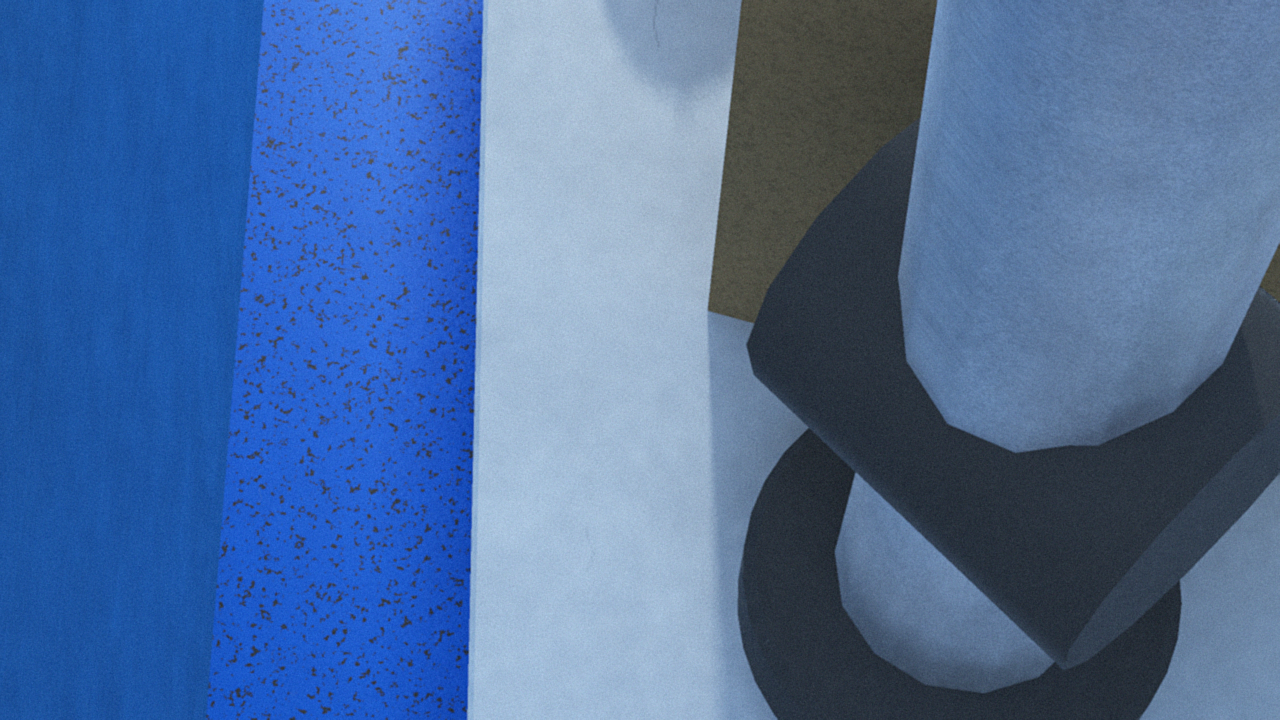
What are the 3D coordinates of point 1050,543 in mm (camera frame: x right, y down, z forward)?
(100, 45, 542)

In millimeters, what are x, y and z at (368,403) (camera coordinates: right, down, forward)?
(-190, 30, 1559)

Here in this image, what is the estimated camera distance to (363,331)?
158.6cm

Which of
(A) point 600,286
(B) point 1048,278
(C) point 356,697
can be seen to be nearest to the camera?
(B) point 1048,278

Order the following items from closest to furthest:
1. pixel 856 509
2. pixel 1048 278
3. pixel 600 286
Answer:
pixel 1048 278 → pixel 856 509 → pixel 600 286

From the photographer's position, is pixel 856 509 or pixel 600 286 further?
pixel 600 286

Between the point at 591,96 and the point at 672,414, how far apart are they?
137 mm

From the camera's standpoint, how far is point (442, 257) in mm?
1617

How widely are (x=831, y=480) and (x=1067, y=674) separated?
97mm

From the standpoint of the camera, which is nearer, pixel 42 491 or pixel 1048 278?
pixel 1048 278

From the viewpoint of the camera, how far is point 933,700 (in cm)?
69.1

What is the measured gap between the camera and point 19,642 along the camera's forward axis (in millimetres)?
955

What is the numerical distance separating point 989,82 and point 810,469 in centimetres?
31.8

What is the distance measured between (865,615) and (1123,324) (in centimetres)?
23.3

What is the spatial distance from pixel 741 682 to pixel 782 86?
0.648 feet

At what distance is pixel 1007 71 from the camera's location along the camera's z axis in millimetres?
412

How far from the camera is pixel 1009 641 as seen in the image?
2.145 feet

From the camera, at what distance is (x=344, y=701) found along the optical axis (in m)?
1.454

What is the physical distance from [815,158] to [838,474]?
0.347 feet

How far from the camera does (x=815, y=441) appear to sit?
28.83 inches

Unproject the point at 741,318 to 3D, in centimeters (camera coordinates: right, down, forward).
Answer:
(3.6, -1.5, 79.3)

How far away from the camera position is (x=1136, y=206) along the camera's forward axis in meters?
0.428
